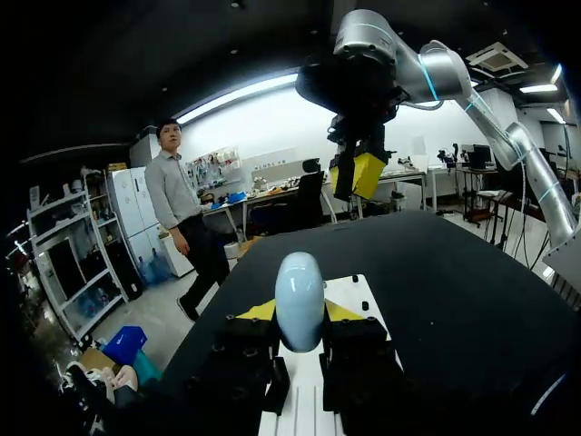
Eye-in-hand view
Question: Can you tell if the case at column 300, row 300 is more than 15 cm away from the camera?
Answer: No.

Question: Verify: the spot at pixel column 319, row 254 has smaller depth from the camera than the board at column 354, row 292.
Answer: No.

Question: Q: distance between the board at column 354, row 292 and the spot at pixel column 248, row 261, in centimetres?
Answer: 35.6

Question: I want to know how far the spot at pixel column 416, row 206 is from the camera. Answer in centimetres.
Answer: 247.8

